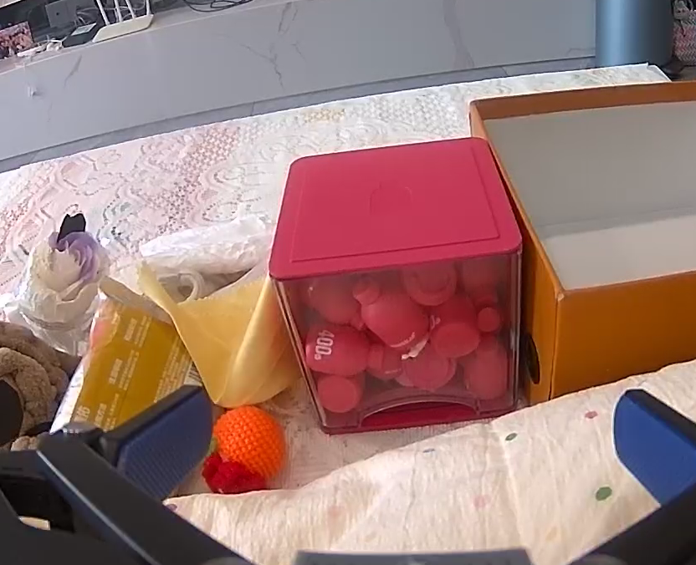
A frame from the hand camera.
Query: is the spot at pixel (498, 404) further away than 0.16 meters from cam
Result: yes
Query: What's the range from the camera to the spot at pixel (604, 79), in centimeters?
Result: about 70.2 centimeters
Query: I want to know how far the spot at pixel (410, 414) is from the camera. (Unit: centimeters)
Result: about 34.6 centimeters
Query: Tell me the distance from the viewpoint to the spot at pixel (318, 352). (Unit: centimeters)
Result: about 32.2 centimeters
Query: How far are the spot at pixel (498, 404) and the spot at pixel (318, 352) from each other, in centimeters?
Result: about 10.4 centimeters
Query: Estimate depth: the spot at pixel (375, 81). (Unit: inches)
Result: about 73.0 inches
